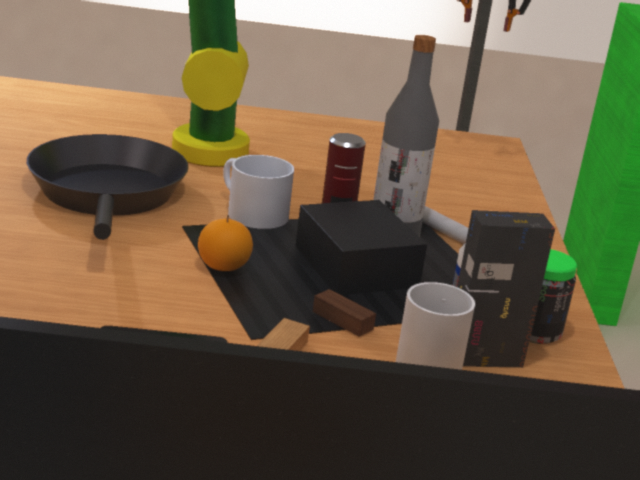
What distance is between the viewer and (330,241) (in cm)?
135.4

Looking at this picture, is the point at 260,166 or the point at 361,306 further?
the point at 260,166

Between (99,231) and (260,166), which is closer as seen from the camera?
(99,231)

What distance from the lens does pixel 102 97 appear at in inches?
77.34

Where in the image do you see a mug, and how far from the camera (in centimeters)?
(433,329), 111.0 centimeters

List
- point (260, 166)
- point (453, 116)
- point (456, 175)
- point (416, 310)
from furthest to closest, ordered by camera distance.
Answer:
point (453, 116) → point (456, 175) → point (260, 166) → point (416, 310)

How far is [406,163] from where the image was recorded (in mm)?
1448

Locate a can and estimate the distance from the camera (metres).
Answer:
(343,168), 1.497 metres

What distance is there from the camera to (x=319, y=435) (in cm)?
97.8

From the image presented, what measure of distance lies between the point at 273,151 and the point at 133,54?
3.390 meters

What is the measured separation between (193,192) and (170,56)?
3.582 meters

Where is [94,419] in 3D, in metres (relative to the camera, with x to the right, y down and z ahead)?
(-0.213, 0.170, 0.979)

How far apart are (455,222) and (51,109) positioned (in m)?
0.789

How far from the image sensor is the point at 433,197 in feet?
5.573

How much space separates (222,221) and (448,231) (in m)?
0.373

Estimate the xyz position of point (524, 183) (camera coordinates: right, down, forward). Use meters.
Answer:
(0.357, -0.099, 1.804)

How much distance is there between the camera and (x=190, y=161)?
170.7 cm

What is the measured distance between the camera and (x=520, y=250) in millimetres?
1169

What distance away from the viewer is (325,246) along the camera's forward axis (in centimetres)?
137.0
